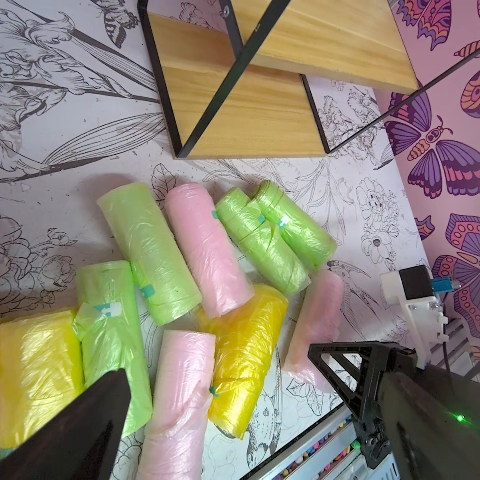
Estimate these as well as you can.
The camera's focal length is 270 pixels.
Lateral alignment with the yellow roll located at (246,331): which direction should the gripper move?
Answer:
Left
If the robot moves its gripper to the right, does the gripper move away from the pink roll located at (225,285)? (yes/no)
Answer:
Yes
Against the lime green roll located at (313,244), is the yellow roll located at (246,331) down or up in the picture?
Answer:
Down
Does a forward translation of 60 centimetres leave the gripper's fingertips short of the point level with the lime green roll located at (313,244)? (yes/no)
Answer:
No
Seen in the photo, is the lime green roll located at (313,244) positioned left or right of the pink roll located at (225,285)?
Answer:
Right
